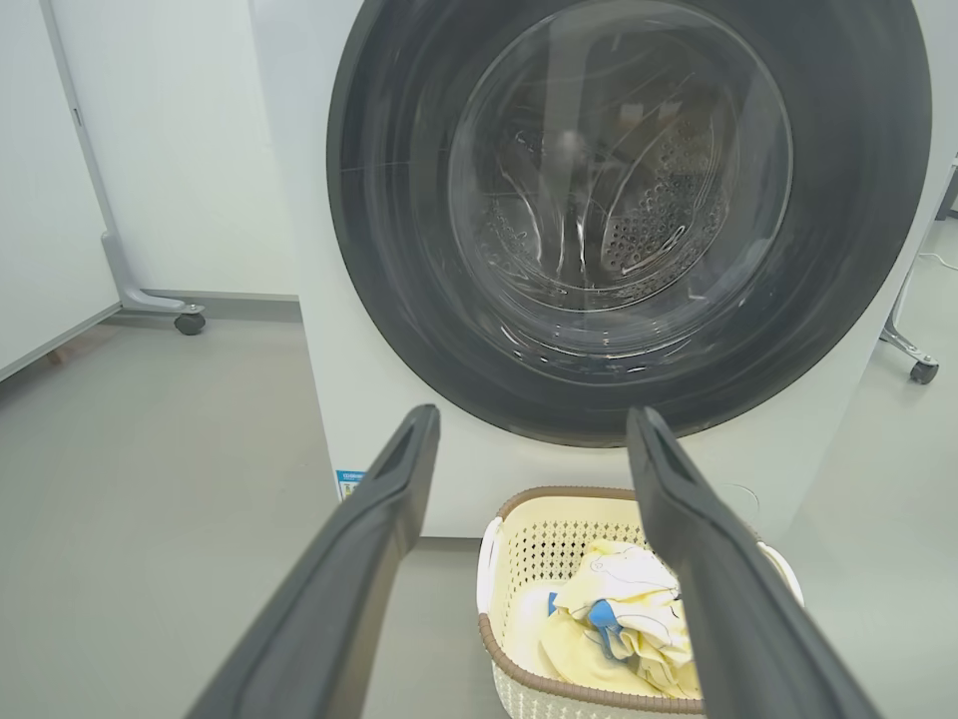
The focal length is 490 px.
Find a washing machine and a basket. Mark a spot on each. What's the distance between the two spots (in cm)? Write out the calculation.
Washing machine: pixel (613, 186), depth ≈ 46.0 cm
Basket: pixel (542, 530), depth ≈ 57.5 cm
Difference across the image ≈ 37.1 cm
Depth difference = 57.5 - 46.0 = 11.5 cm
Distance = √(difference across the image² + depth difference²) = √(37.1² + 11.5²) = 38.8 cm
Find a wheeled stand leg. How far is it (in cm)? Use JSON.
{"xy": [923, 372], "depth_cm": 110.1}
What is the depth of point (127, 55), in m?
0.917
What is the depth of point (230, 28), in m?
0.907
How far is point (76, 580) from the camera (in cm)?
58.0
